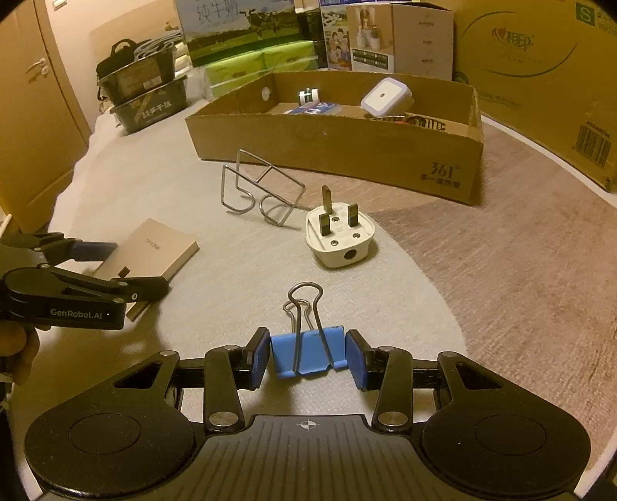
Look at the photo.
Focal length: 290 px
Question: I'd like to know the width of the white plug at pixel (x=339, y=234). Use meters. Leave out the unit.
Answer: 0.055

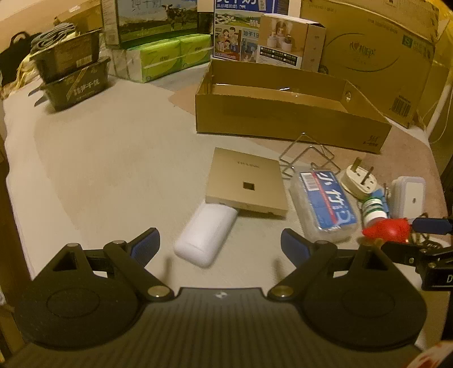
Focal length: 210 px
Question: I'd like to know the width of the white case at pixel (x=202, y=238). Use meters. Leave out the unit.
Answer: 0.038

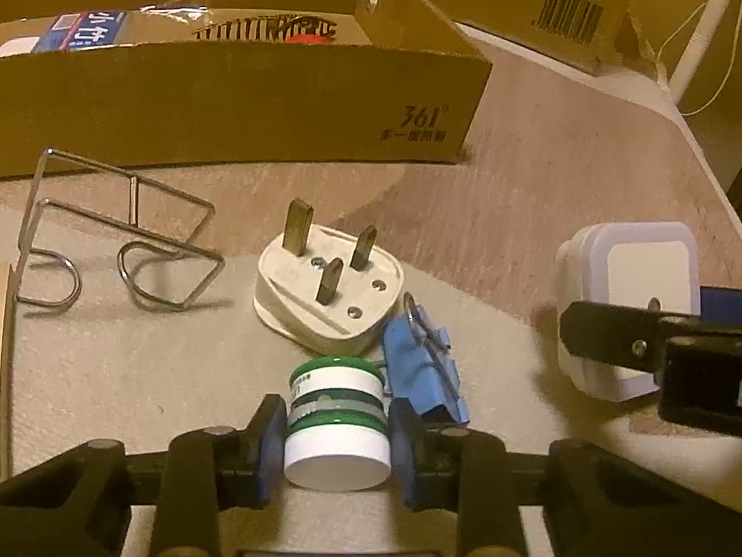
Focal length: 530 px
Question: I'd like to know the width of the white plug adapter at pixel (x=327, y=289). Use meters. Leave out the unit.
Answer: 0.051

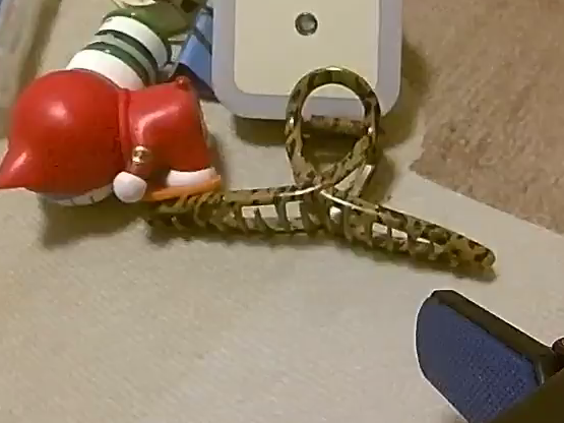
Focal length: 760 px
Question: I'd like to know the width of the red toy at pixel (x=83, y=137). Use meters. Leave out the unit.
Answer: 0.039

